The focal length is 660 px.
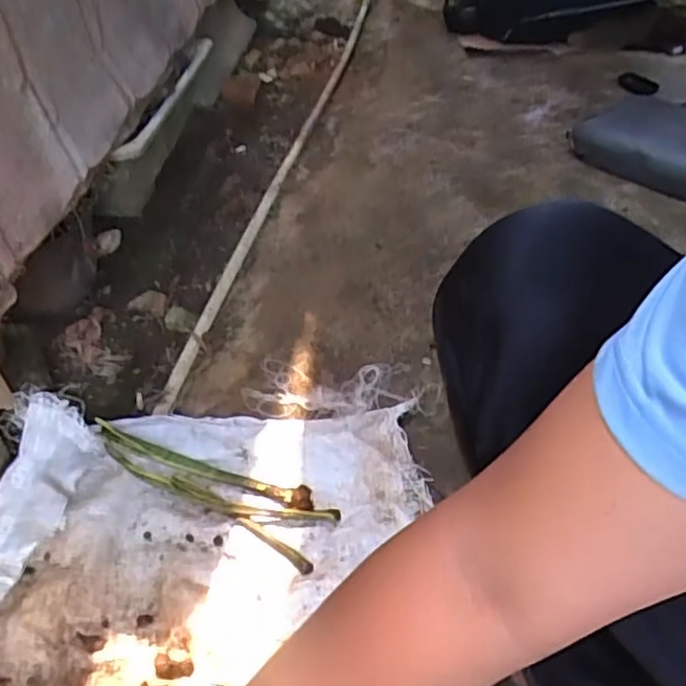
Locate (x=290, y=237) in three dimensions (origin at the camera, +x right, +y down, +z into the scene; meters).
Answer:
(-0.093, -0.186, 1.172)

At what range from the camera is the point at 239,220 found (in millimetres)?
1240

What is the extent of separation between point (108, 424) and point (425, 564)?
61.7cm

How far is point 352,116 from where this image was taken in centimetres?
146.6

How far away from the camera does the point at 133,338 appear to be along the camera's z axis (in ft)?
3.29

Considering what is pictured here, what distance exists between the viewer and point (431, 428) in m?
0.88

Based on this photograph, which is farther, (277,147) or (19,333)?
(277,147)

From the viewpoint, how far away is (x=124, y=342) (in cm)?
100.2

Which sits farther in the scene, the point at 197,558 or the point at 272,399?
the point at 272,399

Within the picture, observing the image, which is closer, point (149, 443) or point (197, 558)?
point (197, 558)

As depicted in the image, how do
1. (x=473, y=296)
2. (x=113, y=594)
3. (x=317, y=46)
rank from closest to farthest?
(x=473, y=296) < (x=113, y=594) < (x=317, y=46)

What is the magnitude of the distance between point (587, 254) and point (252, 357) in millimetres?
683

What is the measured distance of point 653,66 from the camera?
1.70m

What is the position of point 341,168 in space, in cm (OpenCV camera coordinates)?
(-0.3, -34.8, 132.3)

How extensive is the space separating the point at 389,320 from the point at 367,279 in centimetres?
9.3

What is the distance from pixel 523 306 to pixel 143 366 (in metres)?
0.71

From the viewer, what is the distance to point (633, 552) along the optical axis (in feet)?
0.97

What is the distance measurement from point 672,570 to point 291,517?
1.780ft

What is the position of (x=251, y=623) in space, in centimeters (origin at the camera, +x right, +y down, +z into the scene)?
(-9.5, 29.2, 68.8)

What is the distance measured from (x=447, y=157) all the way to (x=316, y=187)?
310mm

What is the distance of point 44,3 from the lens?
81.8cm

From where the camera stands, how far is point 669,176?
123.4 centimetres

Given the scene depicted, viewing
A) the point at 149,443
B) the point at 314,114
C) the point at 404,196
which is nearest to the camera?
the point at 149,443
